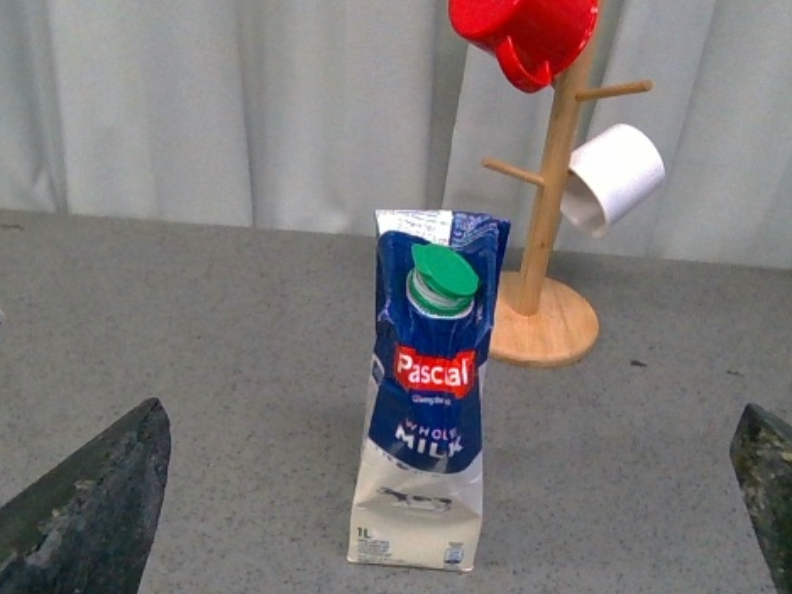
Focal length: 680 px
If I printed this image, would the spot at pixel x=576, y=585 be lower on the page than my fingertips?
yes

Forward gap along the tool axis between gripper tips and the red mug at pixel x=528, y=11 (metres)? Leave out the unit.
0.35

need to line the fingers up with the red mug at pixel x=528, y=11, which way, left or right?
right

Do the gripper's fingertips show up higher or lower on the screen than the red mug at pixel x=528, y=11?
lower

